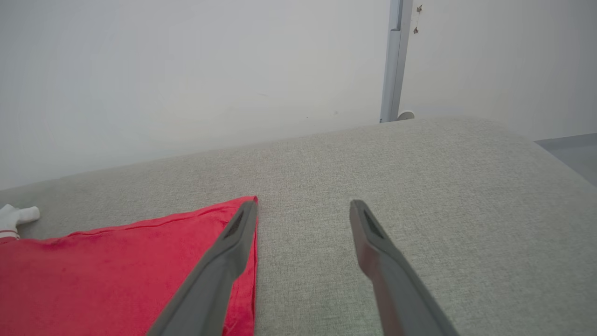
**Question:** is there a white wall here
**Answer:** yes

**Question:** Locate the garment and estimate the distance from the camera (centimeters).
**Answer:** (116, 275), 20.1cm

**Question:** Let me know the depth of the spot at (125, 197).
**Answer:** approx. 29.7cm

